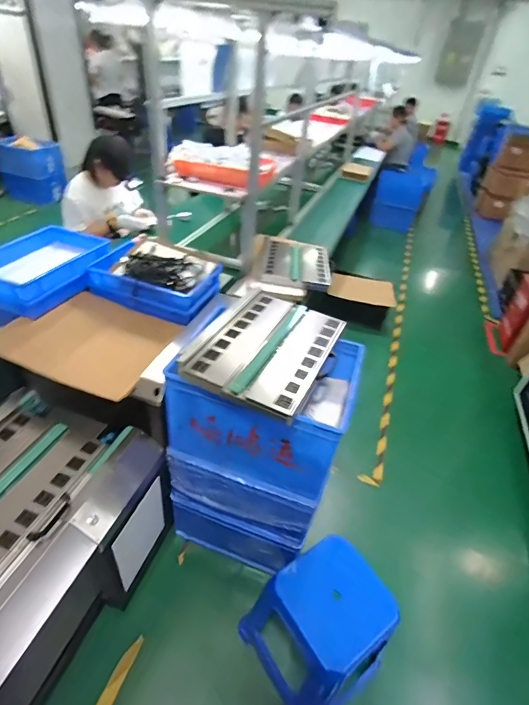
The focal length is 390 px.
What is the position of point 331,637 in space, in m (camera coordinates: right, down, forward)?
(0.181, 0.772, 1.049)

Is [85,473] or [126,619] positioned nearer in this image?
[85,473]

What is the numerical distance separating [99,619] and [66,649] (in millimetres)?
129

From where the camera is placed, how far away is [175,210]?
2.543m

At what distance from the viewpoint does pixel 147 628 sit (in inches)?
52.30

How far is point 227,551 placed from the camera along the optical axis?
1555 millimetres

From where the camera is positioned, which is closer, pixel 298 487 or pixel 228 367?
pixel 228 367

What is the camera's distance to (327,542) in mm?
1206

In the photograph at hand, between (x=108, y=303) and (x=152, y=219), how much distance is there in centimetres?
95.2

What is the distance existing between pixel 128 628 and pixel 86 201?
6.176ft

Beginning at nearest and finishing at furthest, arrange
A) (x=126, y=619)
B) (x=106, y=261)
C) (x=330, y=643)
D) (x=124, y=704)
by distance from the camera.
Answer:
1. (x=330, y=643)
2. (x=124, y=704)
3. (x=126, y=619)
4. (x=106, y=261)

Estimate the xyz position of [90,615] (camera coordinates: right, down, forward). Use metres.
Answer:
(-0.559, 0.845, 1.244)

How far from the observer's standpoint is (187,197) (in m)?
2.455

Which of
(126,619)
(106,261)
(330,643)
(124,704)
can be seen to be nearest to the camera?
(330,643)

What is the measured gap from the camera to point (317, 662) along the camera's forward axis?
1.005 metres

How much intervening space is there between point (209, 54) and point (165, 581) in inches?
88.70

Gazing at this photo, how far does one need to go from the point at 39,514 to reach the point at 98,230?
1.517 meters

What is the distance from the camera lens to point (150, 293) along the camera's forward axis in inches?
54.55

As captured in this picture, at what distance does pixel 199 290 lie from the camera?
4.748ft

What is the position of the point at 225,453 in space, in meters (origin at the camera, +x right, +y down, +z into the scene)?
(-0.122, 0.314, 1.206)

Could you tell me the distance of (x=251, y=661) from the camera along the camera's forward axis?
1.340 meters

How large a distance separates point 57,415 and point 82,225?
1.158 m

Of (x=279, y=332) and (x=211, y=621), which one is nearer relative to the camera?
(x=279, y=332)
